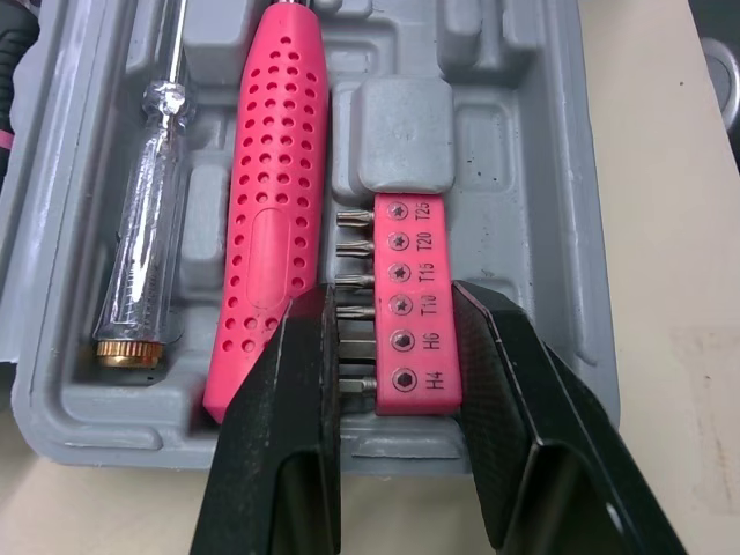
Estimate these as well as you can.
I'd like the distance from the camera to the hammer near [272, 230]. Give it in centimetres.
10.0
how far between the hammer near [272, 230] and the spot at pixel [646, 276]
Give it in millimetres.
91
